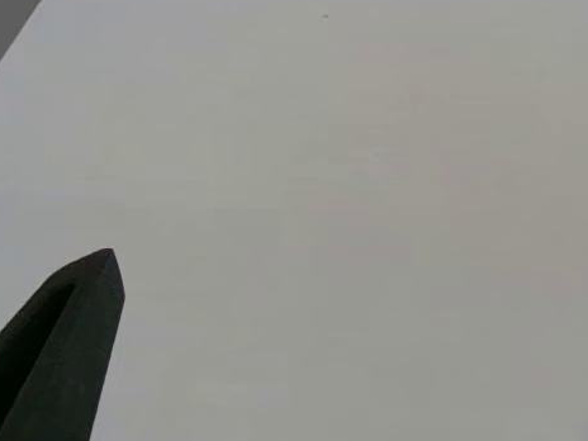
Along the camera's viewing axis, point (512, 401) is 12.0 inches out.
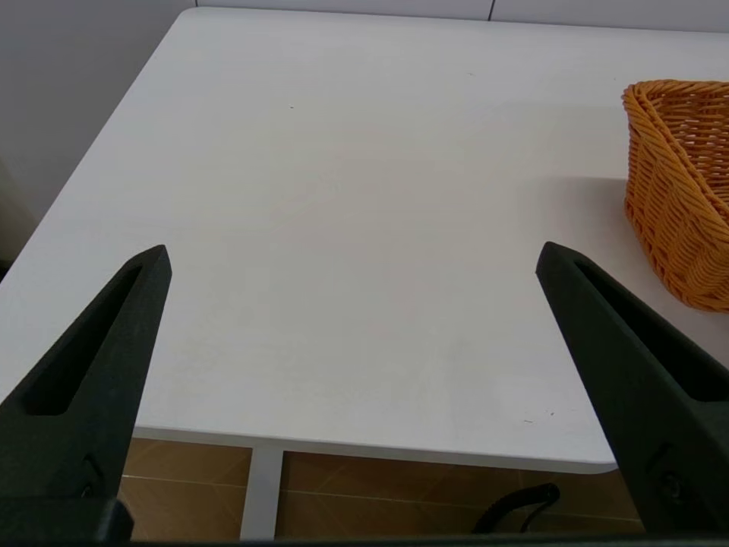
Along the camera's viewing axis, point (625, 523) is 36.9 inches out.
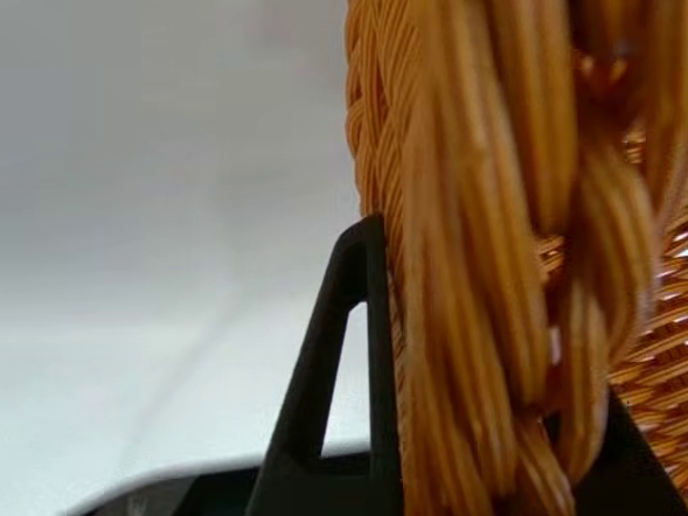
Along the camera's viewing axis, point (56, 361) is 9.5 inches out.
